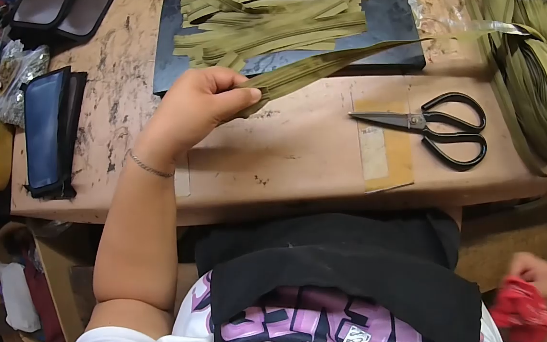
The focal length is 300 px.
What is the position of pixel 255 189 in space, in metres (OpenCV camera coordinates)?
(-0.024, 0.026, 0.406)

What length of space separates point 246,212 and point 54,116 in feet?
1.32

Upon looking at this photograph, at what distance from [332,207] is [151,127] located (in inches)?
10.35

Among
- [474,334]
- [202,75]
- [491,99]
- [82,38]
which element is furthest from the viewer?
[82,38]

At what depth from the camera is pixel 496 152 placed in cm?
35.7

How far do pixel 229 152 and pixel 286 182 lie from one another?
9.2 centimetres

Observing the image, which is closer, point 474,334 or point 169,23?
point 474,334

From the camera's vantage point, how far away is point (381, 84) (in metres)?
0.39

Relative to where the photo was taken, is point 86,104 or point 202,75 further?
point 86,104

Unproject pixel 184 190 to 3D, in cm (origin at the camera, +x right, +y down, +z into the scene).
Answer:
(-13.2, 2.8, 42.2)

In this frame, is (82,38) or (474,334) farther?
(82,38)

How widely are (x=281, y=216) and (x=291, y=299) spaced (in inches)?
7.98

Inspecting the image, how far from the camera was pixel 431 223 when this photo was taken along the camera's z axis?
16.82 inches

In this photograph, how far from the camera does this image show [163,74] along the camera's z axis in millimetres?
416

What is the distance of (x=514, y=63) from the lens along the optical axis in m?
0.31

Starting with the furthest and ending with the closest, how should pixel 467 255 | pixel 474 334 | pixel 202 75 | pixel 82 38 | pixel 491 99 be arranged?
pixel 467 255
pixel 82 38
pixel 491 99
pixel 202 75
pixel 474 334

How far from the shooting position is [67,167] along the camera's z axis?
43.8 cm

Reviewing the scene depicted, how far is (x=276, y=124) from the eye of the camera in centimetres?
41.0

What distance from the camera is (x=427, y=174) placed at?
14.63 inches

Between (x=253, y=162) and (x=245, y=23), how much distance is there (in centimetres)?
20.3

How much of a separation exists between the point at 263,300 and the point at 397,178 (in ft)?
0.84

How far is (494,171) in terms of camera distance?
360 mm

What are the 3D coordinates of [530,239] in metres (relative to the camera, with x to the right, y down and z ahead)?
(0.652, 0.176, 0.529)
